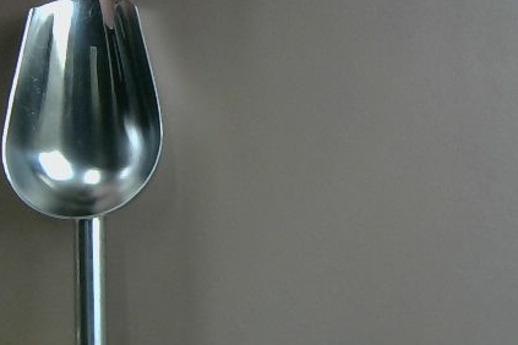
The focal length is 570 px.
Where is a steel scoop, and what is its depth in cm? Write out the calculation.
Location: (82, 114)
Edge pixels: (3, 168), (135, 195)
Size in pixels = √((135 − 3)² + (195 − 168)²) = 135 px
Actual size ≈ 8.1 cm
Distance = focal length × actual size ÷ size in pixels = 570 × 8.1 ÷ 135 = 34.2 cm
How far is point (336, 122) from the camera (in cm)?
39.9
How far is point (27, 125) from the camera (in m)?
0.358
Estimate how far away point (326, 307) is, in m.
0.401
